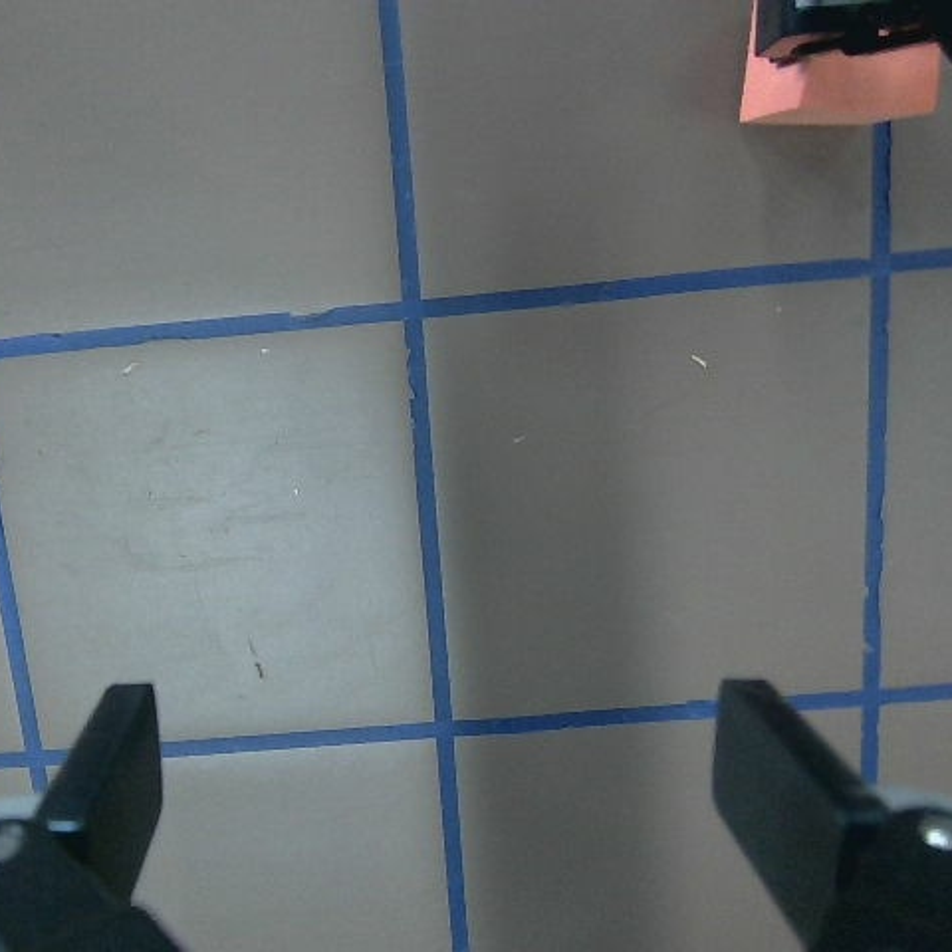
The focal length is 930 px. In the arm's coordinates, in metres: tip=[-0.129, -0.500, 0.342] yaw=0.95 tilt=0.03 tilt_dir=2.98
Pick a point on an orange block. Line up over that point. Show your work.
Orange block: at (832, 88)
Going straight down, the gripper lands at: (413, 430)
Offset right in the image ≈ 0.182 m
Offset up in the image ≈ 0.157 m
Image right, in the arm's axes = (cos(yaw), sin(yaw)) = (cos(0.95), sin(0.95)) = (0.582, 0.813)
Image up, in the arm's axes = (-sin(yaw), cos(yaw)) = (-0.813, 0.582)
Move = offset right × image right + offset up × image up = 0.182 × (0.582, 0.813) + 0.157 × (-0.813, 0.582) = (-0.022, 0.239) m
Goal = tip + move = (-0.129, -0.500) + (-0.022, 0.239) = (-0.151, -0.261) m
Length of the move = √((-0.022)² + 0.239²) = 0.240 m
Lined up before the move (within 0.02 m)? 0.240 ≥ 0.02, so no
